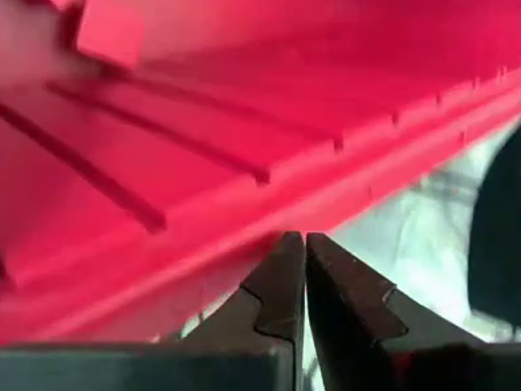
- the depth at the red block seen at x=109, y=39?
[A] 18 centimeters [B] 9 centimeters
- A
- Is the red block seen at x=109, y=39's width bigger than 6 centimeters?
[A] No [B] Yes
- A
